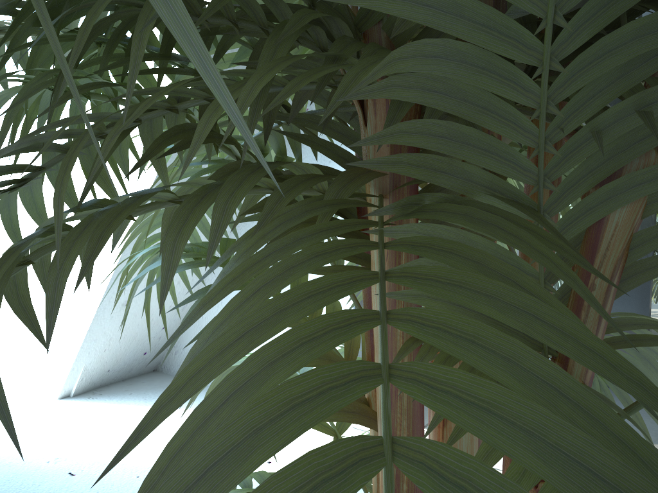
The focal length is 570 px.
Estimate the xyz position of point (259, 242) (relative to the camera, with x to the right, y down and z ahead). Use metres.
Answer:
(-0.03, 0.00, 0.24)

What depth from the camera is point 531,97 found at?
0.22 meters

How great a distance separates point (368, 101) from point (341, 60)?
0.05 meters

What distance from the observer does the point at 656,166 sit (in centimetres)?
23

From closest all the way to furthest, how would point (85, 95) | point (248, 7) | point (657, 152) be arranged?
point (657, 152) → point (248, 7) → point (85, 95)

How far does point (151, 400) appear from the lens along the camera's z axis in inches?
82.6

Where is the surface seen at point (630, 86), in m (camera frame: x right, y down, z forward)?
(0.12, -0.06, 0.22)

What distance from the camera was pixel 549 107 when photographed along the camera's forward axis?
0.22 metres

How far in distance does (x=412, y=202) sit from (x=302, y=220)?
0.16ft

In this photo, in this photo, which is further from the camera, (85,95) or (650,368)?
(650,368)

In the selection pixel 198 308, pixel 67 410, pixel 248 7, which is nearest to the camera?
pixel 198 308

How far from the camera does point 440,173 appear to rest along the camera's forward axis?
245mm

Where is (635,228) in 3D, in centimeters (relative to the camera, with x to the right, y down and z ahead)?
(14, -1, 26)

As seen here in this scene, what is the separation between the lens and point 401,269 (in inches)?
8.3

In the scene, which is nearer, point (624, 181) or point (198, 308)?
point (198, 308)

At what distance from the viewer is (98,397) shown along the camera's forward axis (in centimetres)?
214

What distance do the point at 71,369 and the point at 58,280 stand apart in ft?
6.58

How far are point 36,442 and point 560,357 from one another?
1.86 metres

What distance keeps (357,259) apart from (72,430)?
71.1 inches

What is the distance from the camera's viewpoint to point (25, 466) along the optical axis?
1591 millimetres

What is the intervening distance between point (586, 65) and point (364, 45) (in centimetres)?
10

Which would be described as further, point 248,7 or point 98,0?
point 248,7

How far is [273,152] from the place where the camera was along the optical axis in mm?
558
